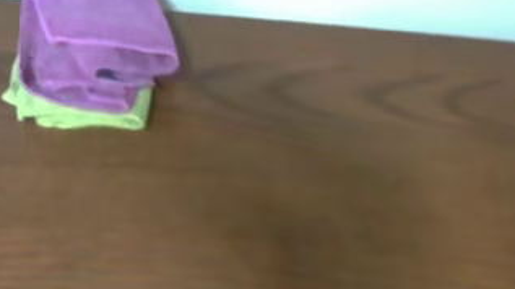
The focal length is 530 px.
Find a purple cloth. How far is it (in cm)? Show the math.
Location: (95, 46)
Endpoints: (21, 34), (175, 44)
Apparent size = √((175 - 21)² + (44 - 34)²) = 154 px
Physical size ≈ 14.5 cm
Distance from the camera = focal length · physical size / apparent size = 530 · 14.5 / 154 = 49.9 cm
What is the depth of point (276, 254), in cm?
50.1
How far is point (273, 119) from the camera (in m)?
0.57
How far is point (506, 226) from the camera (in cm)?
56.3
